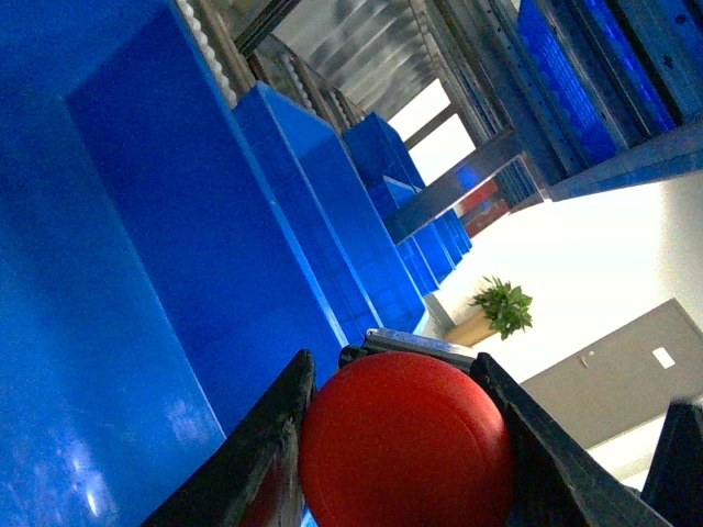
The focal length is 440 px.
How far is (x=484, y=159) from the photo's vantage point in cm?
83.5

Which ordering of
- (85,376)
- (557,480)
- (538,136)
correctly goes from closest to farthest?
(557,480) < (85,376) < (538,136)

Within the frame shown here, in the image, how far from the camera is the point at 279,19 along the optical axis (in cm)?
98.0

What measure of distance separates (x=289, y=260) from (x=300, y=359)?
0.288 meters

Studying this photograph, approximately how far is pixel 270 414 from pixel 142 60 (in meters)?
0.416

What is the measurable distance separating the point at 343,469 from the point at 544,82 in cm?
76.5

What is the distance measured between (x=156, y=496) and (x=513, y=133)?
785 millimetres

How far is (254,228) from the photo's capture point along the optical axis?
1.245 ft

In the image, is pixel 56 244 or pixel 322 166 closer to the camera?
pixel 56 244

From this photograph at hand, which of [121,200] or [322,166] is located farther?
[322,166]

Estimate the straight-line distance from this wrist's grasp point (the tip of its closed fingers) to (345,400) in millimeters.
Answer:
26

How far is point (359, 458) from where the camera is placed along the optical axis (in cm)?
7.4

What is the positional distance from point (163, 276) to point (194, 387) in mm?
107

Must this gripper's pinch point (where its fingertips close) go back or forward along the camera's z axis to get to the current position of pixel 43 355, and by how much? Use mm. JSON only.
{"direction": "forward", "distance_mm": 204}

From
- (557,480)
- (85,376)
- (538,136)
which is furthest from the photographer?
(538,136)

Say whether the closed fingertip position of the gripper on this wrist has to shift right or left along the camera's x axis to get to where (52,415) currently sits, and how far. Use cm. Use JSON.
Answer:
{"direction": "left", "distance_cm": 20.9}

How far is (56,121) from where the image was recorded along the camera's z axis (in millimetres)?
403

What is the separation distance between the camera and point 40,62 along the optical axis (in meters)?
0.377

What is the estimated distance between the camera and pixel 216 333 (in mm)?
400

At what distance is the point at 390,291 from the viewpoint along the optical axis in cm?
77.1

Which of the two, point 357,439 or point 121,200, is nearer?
point 357,439

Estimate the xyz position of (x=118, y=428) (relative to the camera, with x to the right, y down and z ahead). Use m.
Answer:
(-0.174, 0.119, 0.327)

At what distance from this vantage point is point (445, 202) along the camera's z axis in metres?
0.869

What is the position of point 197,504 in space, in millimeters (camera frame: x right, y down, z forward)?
(-21, 32, 60)

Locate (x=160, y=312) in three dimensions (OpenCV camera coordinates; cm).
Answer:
(-17.7, 4.0, 40.9)

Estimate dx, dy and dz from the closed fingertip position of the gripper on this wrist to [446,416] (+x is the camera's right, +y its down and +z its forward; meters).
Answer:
(0.007, 0.003, -0.028)

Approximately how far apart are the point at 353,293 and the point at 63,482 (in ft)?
1.061
